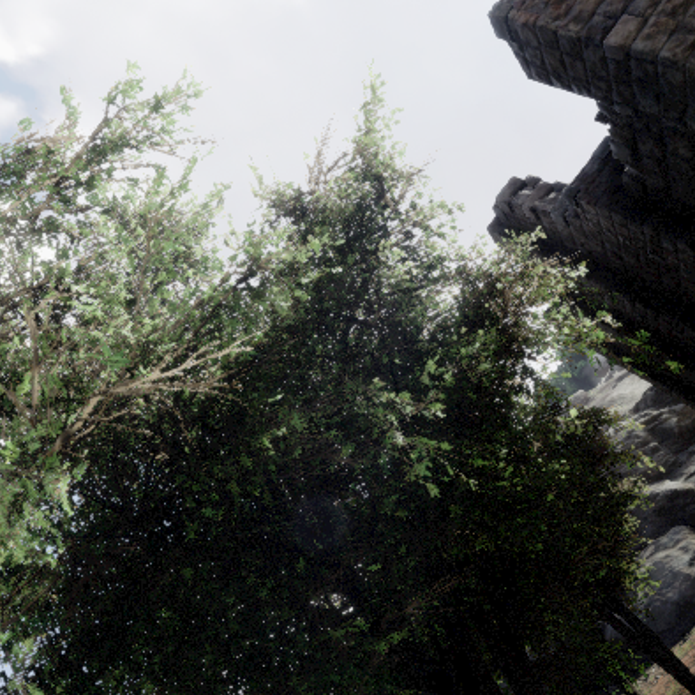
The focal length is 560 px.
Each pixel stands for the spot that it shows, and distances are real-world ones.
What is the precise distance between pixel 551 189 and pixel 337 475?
41.9 feet

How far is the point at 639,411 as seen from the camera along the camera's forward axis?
1560 inches

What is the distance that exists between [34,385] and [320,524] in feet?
11.7

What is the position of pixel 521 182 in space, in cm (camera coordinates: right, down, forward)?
(463, -443, 1663)

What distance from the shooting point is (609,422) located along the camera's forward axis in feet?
65.8

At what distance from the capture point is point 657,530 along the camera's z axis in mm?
31918

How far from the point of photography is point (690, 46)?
6.90 metres

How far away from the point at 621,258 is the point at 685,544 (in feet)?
68.4

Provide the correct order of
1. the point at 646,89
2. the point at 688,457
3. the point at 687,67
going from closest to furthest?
the point at 687,67 → the point at 646,89 → the point at 688,457

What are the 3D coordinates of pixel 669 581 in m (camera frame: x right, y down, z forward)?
(15.38, 11.49, 28.16)

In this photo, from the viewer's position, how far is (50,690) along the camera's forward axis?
376 centimetres

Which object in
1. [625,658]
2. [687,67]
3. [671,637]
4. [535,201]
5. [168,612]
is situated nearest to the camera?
[168,612]

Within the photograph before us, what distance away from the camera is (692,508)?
102ft

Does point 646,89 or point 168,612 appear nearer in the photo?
point 168,612

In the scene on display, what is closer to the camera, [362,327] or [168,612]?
[168,612]

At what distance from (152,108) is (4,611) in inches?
156

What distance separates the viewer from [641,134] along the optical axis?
960 cm

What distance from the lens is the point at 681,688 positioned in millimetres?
19638

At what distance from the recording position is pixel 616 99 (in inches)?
328

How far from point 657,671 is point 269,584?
26710mm

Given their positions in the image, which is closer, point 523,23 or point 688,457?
point 523,23

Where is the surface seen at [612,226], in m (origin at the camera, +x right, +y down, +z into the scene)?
(5.32, -2.39, 12.48)

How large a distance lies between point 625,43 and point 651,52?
1.05 ft
